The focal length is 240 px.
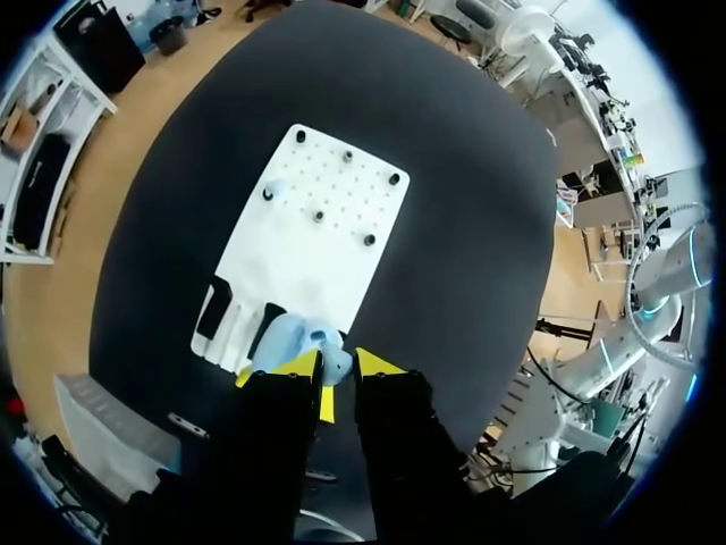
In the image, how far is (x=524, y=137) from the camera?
1.144 ft

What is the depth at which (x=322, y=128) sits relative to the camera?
271 millimetres

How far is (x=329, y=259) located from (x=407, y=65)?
1.222 feet

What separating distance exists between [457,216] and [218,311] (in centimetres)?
31.3

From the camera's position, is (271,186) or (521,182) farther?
(521,182)

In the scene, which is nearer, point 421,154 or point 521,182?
point 421,154

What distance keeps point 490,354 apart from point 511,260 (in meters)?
0.149

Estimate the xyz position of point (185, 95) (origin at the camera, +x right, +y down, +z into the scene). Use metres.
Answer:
(-0.252, -0.264, 0.239)

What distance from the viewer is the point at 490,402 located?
295mm

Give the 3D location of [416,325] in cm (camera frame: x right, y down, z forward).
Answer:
(8.4, 7.3, 27.8)

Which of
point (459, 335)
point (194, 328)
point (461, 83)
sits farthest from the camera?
point (461, 83)

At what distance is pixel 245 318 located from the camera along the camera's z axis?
238 mm

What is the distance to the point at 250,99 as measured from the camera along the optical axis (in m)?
0.256

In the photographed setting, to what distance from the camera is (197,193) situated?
240 millimetres

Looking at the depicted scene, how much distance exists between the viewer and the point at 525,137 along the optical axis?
1.147 ft

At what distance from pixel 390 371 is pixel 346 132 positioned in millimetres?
280

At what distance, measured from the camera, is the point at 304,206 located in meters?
0.256

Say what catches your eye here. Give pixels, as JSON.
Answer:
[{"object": "case", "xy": [289, 342]}]
